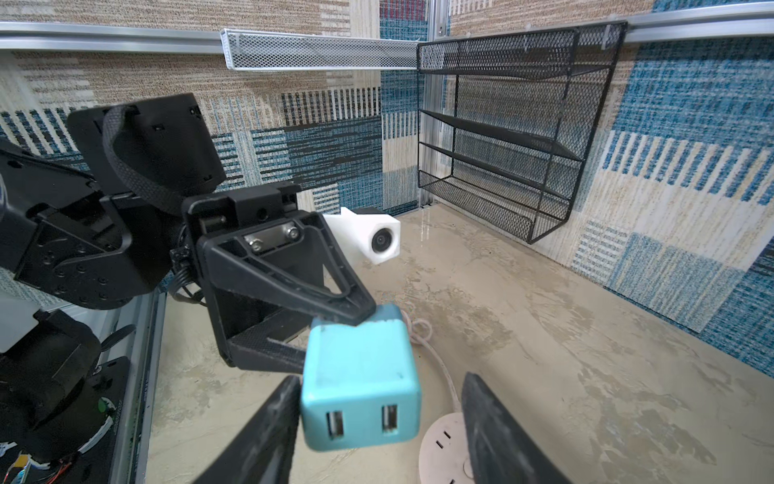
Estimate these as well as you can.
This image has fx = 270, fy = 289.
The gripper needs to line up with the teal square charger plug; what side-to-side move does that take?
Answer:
Left by 6 millimetres.
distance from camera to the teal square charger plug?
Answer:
87 millimetres.
